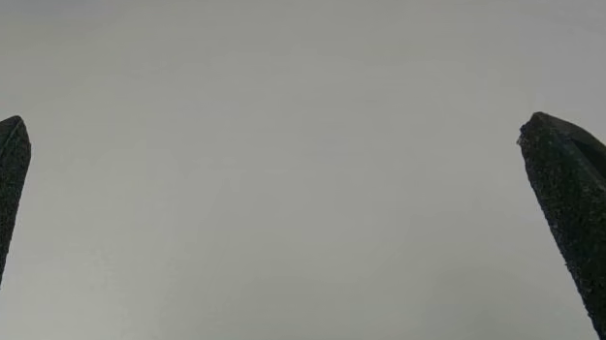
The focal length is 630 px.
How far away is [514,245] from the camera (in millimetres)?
286

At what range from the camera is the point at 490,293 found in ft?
0.87

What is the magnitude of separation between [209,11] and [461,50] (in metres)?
0.17

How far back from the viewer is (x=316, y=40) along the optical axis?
1.337ft

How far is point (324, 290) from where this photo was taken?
26.5 centimetres

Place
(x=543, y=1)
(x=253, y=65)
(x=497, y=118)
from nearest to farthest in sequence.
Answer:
(x=497, y=118) → (x=253, y=65) → (x=543, y=1)

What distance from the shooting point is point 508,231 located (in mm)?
292

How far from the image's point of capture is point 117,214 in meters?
0.29

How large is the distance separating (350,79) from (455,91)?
2.35 inches

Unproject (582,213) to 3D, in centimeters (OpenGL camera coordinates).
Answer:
(4.6, -0.7, -10.9)

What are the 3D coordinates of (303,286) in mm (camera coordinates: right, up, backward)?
(-1, -49, -266)

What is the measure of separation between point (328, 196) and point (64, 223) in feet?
0.41

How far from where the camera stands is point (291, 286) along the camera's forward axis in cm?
26.6

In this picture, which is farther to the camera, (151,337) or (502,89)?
(502,89)

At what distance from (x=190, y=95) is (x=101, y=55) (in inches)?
3.00

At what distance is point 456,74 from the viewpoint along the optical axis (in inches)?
14.99

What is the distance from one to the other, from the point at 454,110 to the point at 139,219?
18.1 centimetres

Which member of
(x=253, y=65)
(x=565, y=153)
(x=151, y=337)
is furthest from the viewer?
(x=253, y=65)

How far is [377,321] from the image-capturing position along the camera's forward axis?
0.837 feet

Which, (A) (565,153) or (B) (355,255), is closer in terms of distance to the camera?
(A) (565,153)

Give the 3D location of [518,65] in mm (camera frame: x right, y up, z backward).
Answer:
(127, 63, -388)

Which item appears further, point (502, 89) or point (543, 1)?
point (543, 1)

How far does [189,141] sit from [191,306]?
0.10 m
